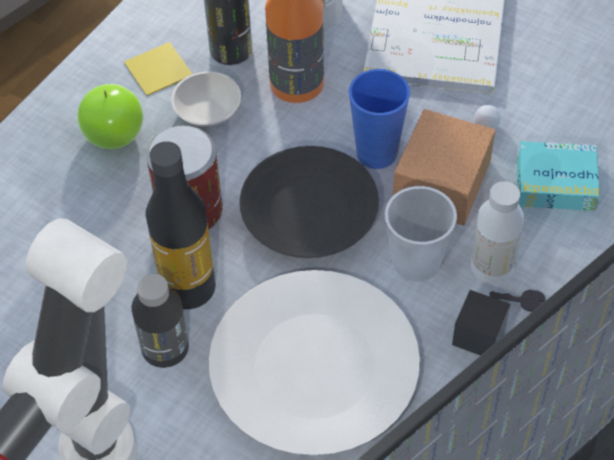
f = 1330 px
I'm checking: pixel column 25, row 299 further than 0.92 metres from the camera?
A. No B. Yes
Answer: B.
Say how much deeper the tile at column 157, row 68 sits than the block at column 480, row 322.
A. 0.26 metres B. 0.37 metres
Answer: A.
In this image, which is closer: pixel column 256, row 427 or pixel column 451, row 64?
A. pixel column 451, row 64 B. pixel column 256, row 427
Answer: B.
